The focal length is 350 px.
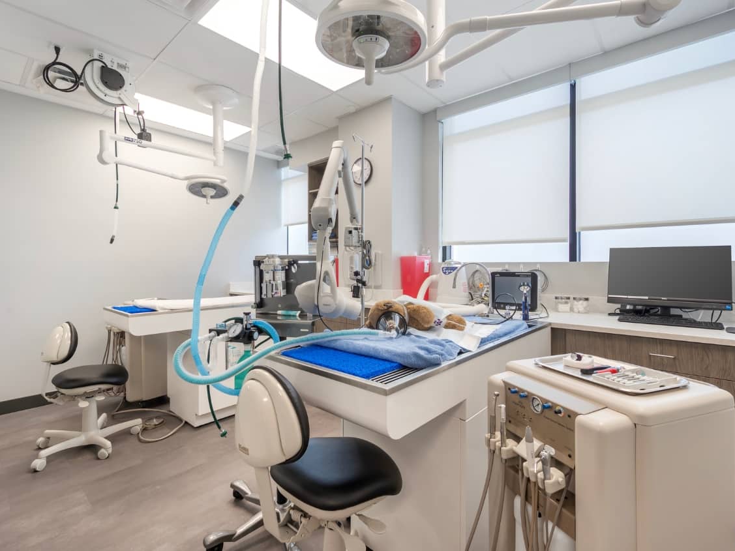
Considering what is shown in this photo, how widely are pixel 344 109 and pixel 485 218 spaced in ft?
5.48

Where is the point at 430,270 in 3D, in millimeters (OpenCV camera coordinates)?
(600, -51, 3337)

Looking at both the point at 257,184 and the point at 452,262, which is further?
the point at 257,184

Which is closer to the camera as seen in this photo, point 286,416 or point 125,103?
point 286,416

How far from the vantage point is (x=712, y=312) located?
185 centimetres

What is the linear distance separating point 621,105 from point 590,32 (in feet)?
1.75

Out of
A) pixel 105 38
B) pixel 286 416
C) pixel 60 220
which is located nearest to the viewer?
pixel 286 416

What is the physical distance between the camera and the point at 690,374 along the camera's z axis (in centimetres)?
160

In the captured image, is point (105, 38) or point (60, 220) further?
point (60, 220)

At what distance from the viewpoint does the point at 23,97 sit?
3.03 meters

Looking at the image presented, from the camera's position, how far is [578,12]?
0.81 meters

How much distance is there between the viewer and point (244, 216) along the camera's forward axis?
4.51m

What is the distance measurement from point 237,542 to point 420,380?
124cm

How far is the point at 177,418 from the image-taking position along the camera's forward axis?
278cm

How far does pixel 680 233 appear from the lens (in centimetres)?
226

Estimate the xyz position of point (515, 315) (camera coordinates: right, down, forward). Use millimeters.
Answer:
(955, 255, 2245)

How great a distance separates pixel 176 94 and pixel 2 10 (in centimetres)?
105

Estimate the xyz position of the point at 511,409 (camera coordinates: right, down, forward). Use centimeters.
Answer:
(38, 35, 91)

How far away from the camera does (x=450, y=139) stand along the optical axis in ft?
10.9

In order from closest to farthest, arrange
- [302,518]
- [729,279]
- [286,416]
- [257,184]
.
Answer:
[286,416] < [302,518] < [729,279] < [257,184]

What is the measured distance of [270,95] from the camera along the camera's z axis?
3031mm

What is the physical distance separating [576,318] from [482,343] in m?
1.16

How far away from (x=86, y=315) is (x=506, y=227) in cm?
387
